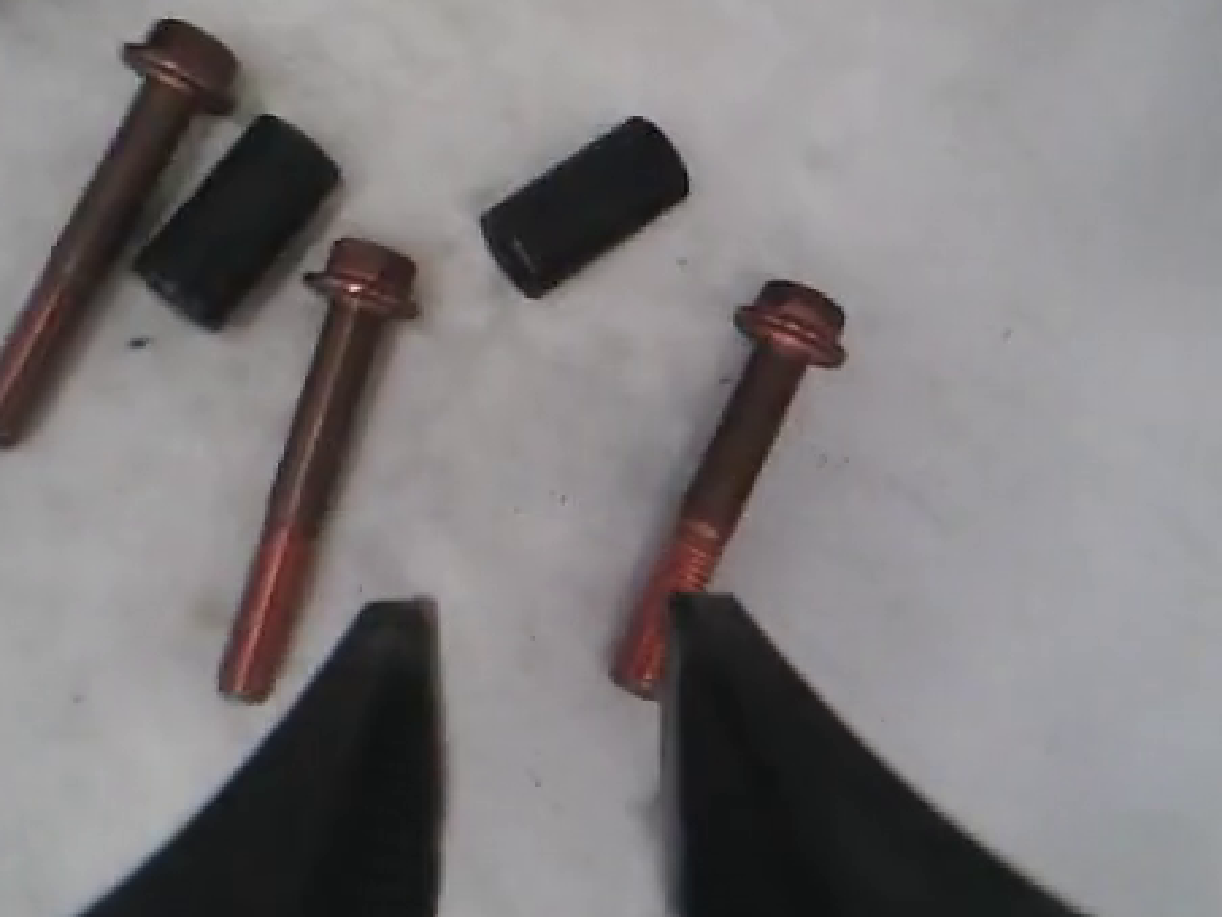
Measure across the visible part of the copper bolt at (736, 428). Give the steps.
Real span ≈ 6.4 cm
Edges: (636, 604), (816, 292)
Apparent span = √((816 − 636)² + (604 − 292)²) = 360 px
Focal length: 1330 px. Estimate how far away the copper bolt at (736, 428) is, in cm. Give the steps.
Depth = focal length × real span / apparent span = 1330 × 6.4 / 360 = 23.6 cm
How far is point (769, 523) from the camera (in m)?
0.24
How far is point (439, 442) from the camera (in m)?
0.23
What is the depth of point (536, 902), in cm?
21.8
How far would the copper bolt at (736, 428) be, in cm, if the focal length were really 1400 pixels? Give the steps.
Depth = focal length × real span / apparent span = 1400 × 6.4 / 360 = 24.9 cm
